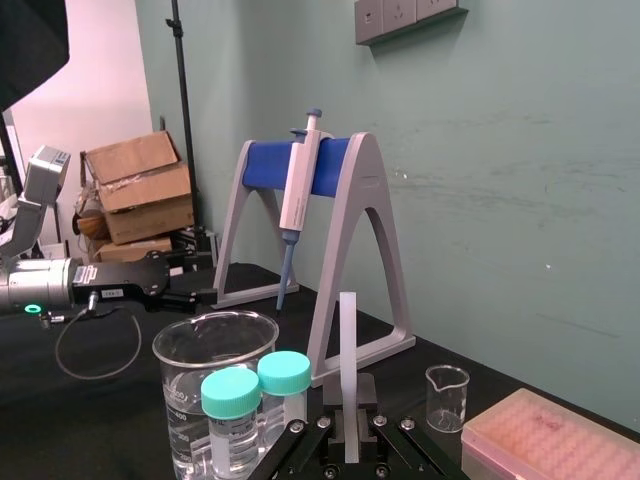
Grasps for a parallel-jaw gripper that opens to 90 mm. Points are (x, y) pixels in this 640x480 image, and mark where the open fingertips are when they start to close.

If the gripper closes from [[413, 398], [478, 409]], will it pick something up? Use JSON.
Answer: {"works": true}

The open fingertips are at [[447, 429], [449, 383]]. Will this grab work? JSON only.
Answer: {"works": true}

